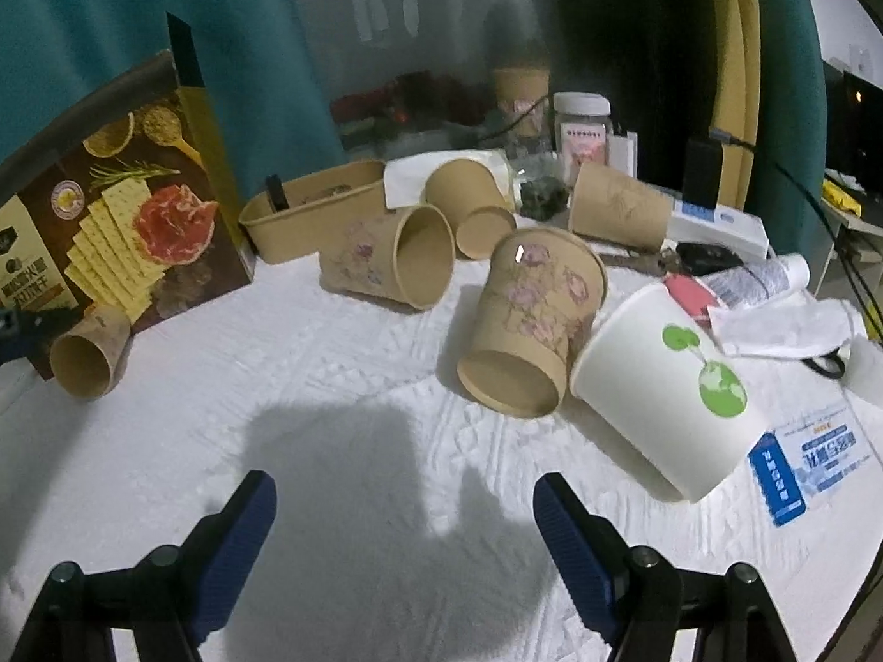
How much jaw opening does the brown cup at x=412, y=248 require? 6.2 cm
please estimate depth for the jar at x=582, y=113 32.4 cm
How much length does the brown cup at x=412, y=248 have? 8.9 cm
